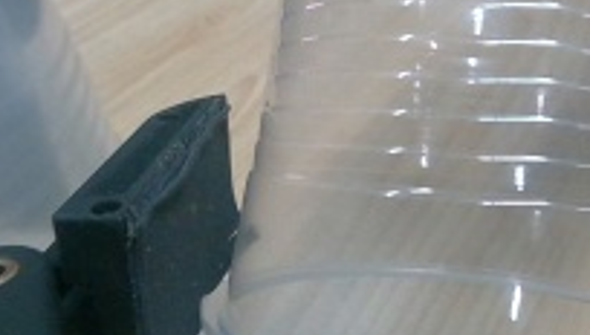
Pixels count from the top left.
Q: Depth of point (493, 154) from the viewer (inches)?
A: 2.8 in
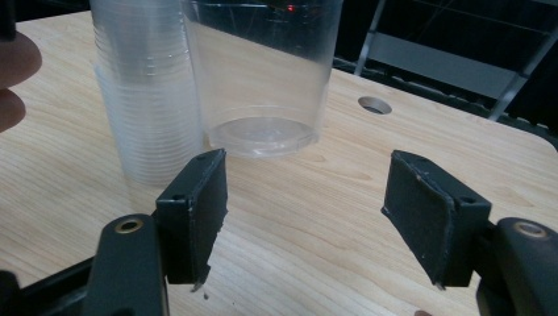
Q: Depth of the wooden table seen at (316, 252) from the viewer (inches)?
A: 8.5 in
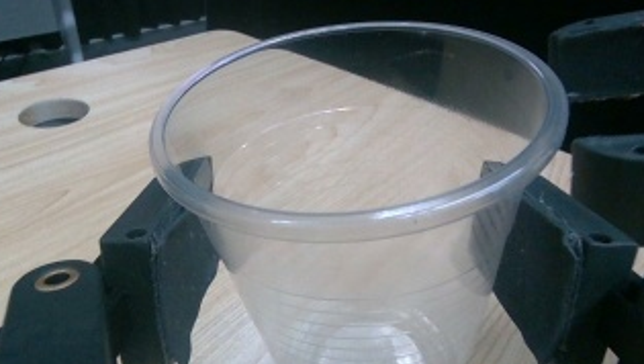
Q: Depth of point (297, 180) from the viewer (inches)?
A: 4.3 in
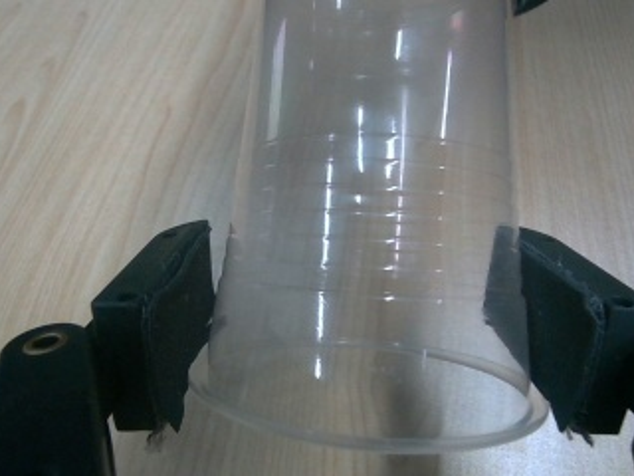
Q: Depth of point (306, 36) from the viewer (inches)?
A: 3.2 in
